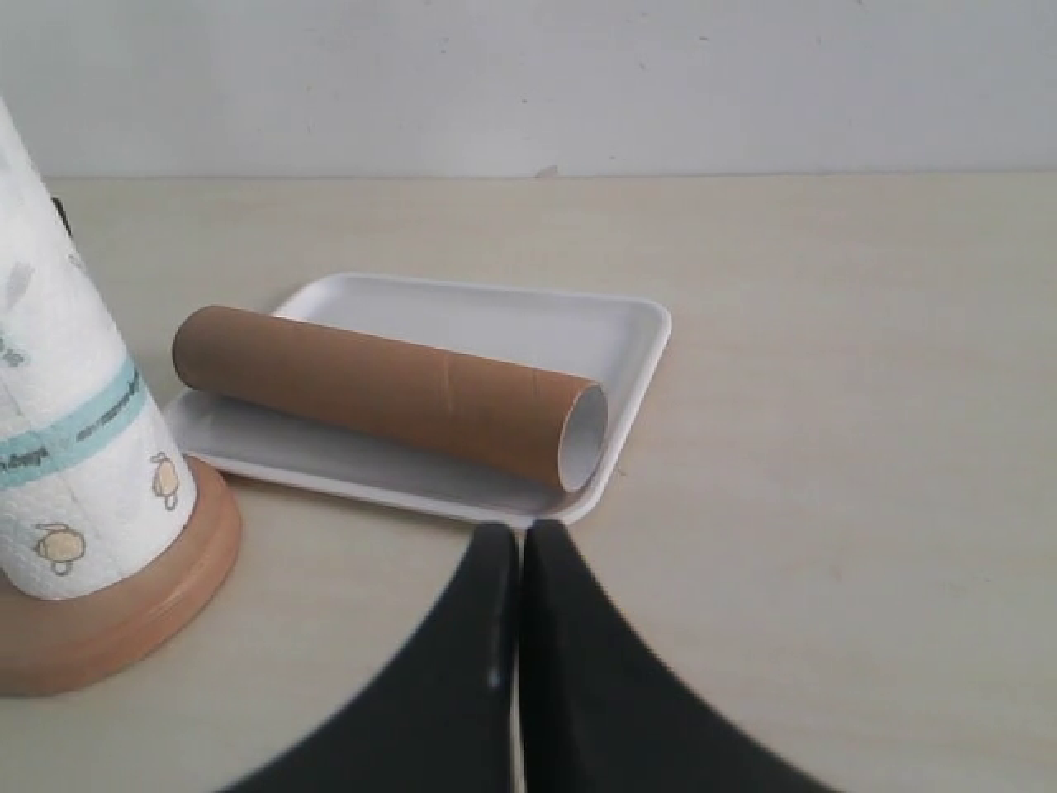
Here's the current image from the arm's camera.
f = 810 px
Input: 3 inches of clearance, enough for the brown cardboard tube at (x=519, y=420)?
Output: Yes
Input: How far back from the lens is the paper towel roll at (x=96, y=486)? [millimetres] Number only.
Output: 329
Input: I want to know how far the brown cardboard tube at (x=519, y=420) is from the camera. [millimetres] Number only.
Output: 357
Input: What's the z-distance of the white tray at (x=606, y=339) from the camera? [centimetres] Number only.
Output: 49.0
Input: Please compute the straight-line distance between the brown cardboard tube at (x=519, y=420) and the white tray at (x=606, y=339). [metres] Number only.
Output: 0.148
